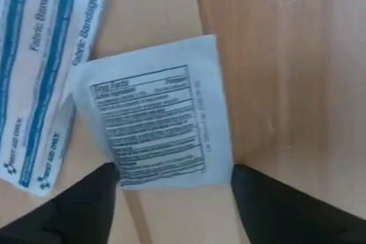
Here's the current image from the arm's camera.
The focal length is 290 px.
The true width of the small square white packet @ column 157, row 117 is 5 centimetres.
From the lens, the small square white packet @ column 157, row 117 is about 9 centimetres away.
